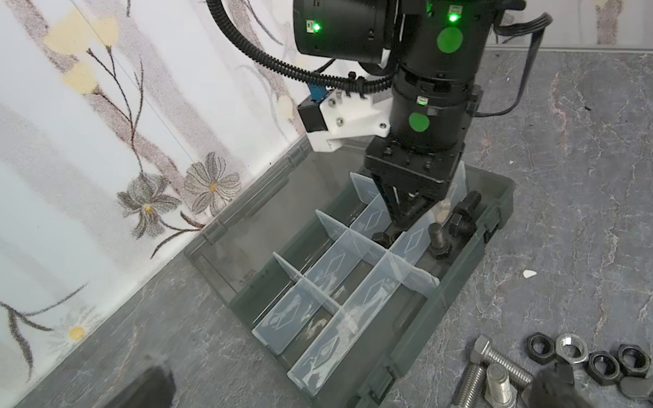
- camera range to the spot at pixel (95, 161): 21.7 inches
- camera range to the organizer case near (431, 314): 13.4 inches
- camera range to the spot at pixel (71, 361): 21.5 inches
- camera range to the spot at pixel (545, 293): 13.5 inches
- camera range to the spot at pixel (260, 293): 17.8 inches
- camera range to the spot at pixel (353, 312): 14.5 inches
